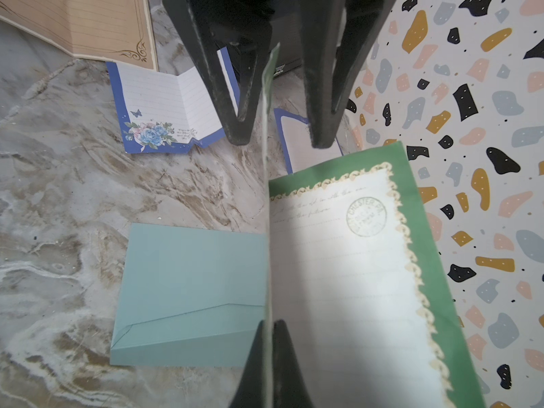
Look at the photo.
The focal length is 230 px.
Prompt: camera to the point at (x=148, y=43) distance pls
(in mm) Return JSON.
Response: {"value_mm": 327}

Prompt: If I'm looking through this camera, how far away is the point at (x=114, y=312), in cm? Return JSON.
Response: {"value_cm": 21.7}

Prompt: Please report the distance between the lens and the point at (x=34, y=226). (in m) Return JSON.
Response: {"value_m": 0.208}

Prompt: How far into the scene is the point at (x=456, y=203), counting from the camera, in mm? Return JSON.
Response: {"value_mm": 421}

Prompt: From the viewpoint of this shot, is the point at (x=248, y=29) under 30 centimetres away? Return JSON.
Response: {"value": true}

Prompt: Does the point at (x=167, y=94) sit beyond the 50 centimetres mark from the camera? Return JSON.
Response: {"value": false}

